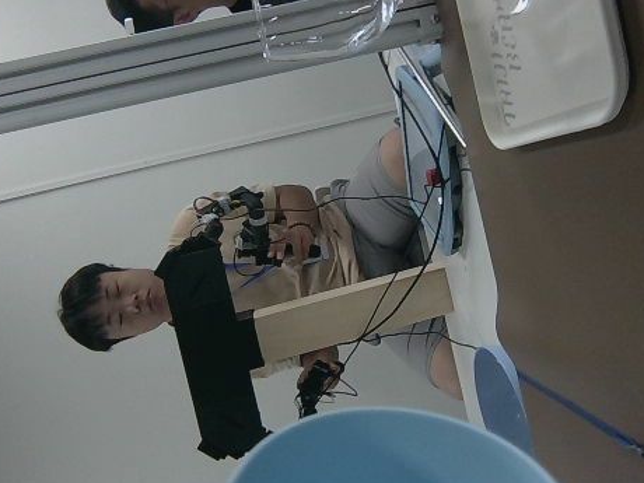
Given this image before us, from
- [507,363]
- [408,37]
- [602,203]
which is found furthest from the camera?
[507,363]

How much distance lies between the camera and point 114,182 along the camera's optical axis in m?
2.504

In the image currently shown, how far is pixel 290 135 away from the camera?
2.571 m

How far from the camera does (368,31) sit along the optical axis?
1.551ft

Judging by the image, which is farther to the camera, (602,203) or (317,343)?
(317,343)

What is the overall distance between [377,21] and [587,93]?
155mm

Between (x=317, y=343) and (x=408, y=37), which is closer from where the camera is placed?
(x=408, y=37)

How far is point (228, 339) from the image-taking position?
4.170 feet

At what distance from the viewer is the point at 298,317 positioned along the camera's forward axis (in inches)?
50.65

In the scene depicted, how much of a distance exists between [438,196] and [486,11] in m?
0.586

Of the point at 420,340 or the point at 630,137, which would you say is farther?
the point at 420,340

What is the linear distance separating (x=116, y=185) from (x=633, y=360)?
90.57 inches

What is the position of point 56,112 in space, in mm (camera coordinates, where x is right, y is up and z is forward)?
(-253, 123, 624)

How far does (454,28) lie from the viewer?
0.625m

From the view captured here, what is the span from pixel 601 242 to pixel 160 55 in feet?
1.431

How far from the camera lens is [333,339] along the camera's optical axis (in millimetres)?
1296

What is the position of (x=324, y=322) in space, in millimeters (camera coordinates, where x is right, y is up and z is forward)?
(4, -160, 1291)

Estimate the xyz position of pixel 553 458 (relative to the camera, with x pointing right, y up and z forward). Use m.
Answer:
(0.235, -0.220, 0.660)

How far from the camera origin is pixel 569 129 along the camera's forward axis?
438mm

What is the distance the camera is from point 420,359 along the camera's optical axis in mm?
1528

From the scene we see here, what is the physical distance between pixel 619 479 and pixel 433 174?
60.9 cm

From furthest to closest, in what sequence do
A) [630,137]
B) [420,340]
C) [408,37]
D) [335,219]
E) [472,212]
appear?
[335,219], [420,340], [472,212], [408,37], [630,137]

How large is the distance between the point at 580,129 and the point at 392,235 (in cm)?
117.1
